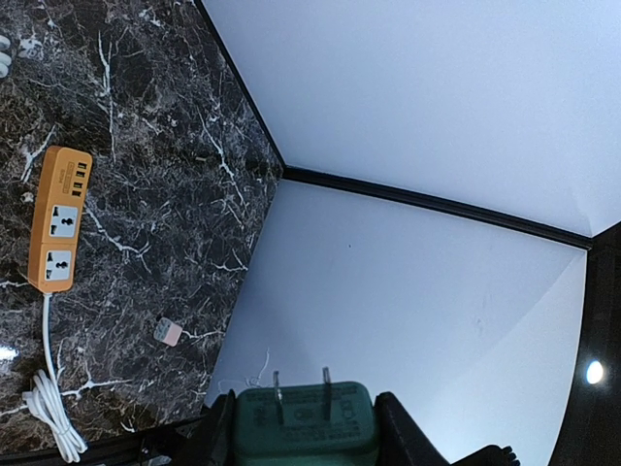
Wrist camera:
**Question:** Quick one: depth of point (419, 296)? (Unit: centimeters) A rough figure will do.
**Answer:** 81 cm.

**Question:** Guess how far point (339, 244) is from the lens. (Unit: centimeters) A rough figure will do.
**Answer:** 91 cm.

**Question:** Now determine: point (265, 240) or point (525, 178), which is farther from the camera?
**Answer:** Point (265, 240).

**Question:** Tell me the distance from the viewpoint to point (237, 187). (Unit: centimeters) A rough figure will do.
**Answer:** 71 cm.

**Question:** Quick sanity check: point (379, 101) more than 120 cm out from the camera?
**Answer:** No.

